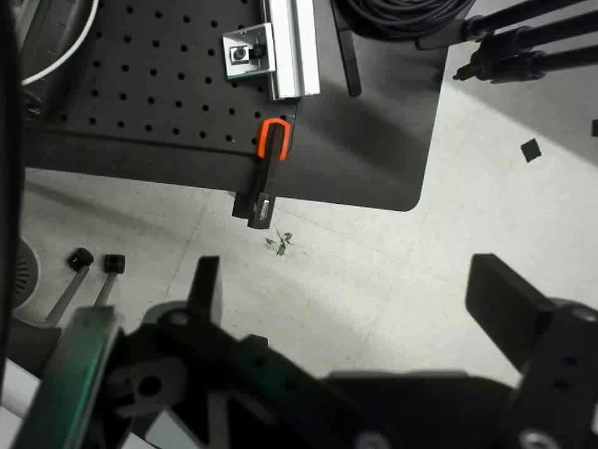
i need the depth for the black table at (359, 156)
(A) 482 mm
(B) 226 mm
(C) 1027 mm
(A) 482 mm

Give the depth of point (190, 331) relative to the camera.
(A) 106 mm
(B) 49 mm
(A) 106 mm

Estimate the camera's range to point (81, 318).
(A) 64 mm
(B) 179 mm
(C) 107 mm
(C) 107 mm

